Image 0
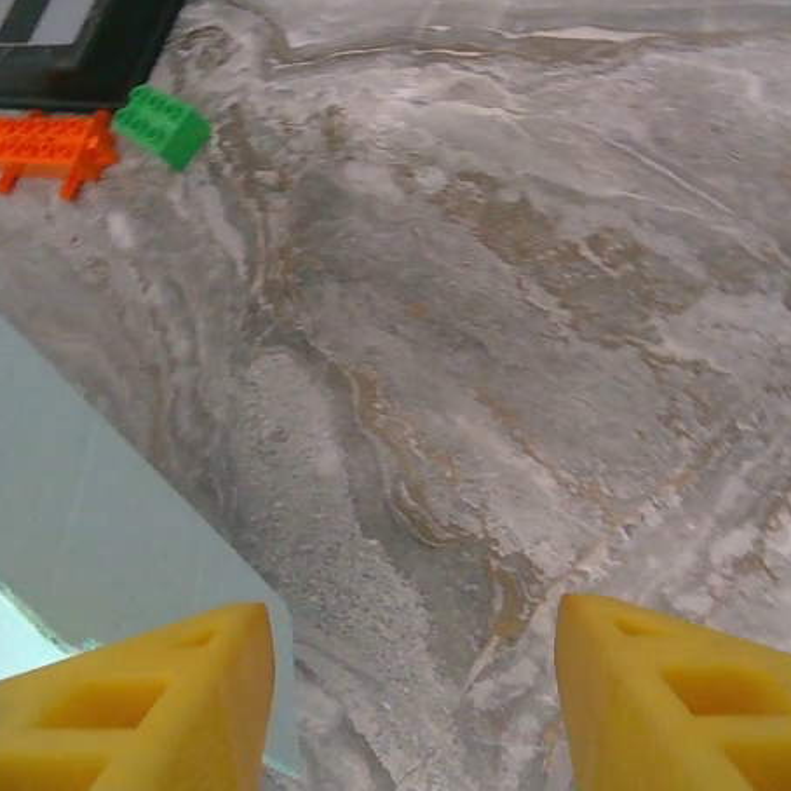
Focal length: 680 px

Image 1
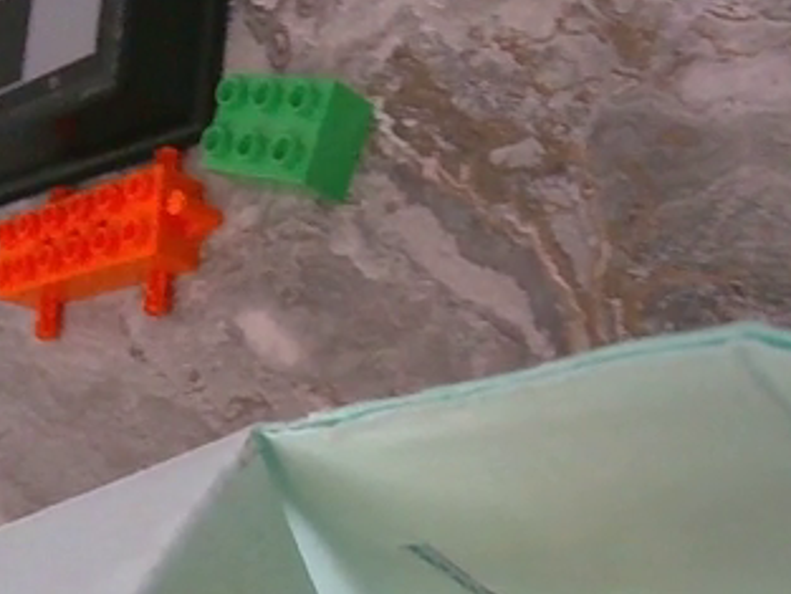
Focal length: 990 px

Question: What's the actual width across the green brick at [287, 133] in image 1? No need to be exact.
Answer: Maybe 3 centimeters.

